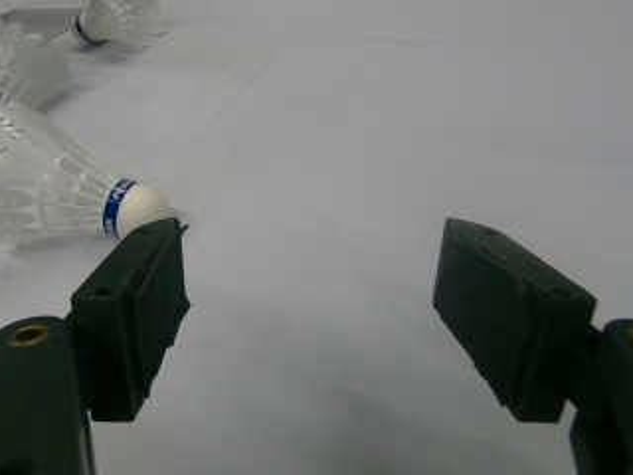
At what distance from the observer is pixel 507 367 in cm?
8.2

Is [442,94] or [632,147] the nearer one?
[632,147]

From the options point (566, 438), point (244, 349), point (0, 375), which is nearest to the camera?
point (0, 375)

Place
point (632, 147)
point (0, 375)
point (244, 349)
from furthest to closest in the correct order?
point (632, 147), point (244, 349), point (0, 375)

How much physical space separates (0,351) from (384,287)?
0.120 meters

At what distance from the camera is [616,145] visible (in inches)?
7.76

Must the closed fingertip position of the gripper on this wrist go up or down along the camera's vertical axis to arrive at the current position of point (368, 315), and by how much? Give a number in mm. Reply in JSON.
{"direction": "down", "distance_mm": 18}

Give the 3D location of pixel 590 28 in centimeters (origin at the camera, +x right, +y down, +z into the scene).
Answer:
(16.4, -12.6, 27.4)

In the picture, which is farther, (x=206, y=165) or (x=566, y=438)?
(x=206, y=165)

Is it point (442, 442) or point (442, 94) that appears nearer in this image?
point (442, 442)

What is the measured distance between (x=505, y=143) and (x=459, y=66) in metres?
0.078

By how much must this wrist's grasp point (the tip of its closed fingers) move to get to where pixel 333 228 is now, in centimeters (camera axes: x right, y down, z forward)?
(0.8, -1.2, 6.5)

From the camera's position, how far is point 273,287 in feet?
0.525

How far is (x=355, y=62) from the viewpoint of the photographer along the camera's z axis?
0.278 meters

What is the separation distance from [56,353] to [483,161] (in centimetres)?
18.5

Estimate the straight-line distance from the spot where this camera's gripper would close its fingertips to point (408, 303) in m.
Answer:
0.052

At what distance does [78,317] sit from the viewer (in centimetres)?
6.6

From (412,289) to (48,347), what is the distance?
0.119 meters

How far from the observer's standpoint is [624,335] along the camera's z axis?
71mm

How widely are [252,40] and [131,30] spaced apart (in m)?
0.105

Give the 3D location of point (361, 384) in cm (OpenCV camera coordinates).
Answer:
(1.3, 4.5, 13.2)

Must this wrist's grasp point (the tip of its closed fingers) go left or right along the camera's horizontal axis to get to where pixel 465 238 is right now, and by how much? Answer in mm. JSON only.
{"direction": "right", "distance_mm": 34}

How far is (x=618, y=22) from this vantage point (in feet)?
0.905

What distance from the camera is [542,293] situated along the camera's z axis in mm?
74

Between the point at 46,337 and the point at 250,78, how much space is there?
9.76 inches

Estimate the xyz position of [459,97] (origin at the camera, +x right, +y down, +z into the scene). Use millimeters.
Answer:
(75, -74, 236)

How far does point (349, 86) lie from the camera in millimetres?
257
